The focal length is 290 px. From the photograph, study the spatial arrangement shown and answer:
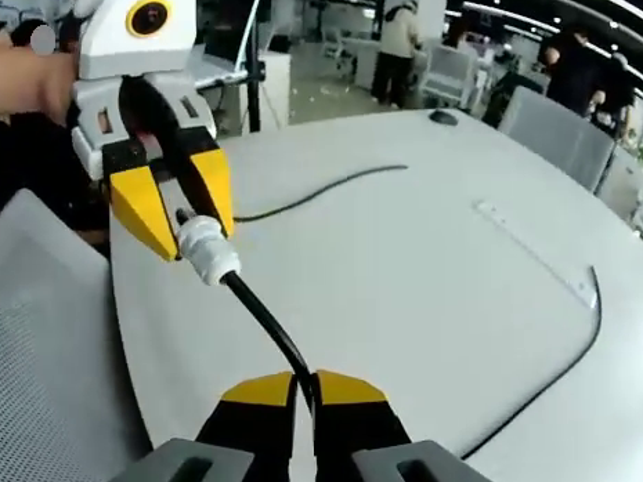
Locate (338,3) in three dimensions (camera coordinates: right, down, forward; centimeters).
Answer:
(41.7, -420.8, 392.7)

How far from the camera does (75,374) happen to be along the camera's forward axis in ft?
0.598

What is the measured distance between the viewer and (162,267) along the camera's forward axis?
326 mm

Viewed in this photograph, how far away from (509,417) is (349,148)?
0.566 meters

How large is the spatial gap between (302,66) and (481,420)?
510.8 cm

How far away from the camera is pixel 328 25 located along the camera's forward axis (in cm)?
416.1

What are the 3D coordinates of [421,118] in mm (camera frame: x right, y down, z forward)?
(328, -390, 845)

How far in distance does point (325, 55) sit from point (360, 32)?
811 mm

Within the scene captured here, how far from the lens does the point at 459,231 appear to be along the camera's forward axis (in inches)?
16.91

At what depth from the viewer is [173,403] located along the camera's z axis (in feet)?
0.691

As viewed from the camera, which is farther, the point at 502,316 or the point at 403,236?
the point at 403,236

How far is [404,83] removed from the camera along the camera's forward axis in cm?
312.0

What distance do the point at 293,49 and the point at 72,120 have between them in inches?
211.24

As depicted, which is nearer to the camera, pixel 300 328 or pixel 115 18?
pixel 115 18

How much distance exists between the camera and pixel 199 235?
120mm

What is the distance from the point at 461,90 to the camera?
2313 mm

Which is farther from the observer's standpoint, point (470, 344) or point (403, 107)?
point (403, 107)

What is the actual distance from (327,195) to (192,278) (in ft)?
0.810

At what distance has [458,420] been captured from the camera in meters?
0.219

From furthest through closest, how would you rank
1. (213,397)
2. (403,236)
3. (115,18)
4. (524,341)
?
(403,236) → (524,341) → (213,397) → (115,18)

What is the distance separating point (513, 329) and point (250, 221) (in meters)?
0.385

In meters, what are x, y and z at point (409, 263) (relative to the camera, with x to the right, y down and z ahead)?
(0.116, 0.029, 0.371)

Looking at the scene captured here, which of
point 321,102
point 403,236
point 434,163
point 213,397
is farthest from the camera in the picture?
point 321,102
